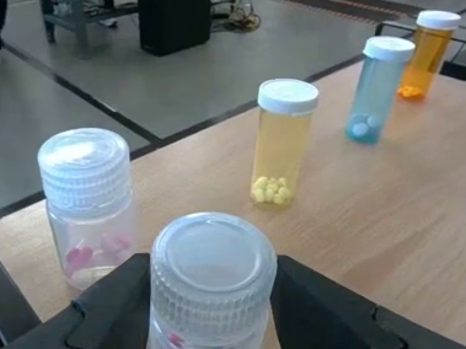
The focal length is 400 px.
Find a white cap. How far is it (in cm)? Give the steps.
Location: (285, 95)
Edge pixels: (258, 97), (317, 97)
Span in the image = 317 - 258 = 59 px
Real span ≈ 2.6 cm
Distance = focal length × real span / span in the image = 400 × 2.6 / 59 = 17.6 cm
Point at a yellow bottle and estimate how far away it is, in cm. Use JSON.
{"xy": [437, 22], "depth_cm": 28.0}
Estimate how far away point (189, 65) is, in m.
2.990
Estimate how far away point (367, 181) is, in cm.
23.1
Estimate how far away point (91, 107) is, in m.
2.439
